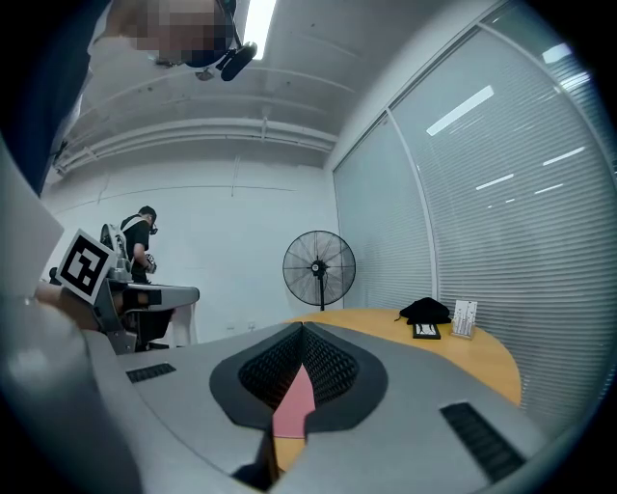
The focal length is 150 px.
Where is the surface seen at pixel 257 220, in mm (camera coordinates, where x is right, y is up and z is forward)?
(-599, 363, 1665)

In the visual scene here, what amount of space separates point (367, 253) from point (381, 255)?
162 millimetres

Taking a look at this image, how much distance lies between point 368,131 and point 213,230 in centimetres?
194.6

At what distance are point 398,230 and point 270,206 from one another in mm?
1422

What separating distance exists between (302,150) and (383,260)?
1.98m

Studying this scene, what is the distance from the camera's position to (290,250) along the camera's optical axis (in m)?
1.47

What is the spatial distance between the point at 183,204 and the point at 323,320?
6.467 feet

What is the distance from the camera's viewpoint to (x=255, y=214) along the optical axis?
5.466ft

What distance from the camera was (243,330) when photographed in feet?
4.74

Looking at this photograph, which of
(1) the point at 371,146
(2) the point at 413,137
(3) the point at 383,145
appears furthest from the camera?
(1) the point at 371,146

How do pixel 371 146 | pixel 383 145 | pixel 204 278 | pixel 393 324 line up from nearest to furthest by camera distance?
pixel 393 324 < pixel 383 145 < pixel 371 146 < pixel 204 278

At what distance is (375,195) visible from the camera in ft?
3.82

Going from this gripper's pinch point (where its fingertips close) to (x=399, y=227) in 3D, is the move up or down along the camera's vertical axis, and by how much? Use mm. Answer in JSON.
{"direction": "up", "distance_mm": 226}

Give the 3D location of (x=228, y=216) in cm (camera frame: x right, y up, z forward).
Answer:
(-93.0, 40.3, 156.6)

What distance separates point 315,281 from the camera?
1467 millimetres

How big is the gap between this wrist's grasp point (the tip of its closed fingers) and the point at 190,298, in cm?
17.9

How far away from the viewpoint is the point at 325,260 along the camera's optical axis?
146.1 cm

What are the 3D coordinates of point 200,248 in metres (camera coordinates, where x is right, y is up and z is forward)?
(-1.217, 0.028, 1.422)

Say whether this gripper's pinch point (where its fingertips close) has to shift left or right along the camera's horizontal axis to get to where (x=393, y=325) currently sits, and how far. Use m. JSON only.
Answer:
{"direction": "right", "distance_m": 0.413}

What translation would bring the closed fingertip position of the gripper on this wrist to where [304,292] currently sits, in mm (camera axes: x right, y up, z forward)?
(-33, -370, 1327)

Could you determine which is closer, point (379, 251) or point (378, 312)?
point (378, 312)

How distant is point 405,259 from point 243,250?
1564 mm

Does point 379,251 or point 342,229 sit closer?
point 379,251

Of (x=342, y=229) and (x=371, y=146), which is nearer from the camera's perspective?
(x=371, y=146)

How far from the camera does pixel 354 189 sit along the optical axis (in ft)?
4.70

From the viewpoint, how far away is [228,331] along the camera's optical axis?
1.39 metres

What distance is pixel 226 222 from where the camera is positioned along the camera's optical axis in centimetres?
154.9
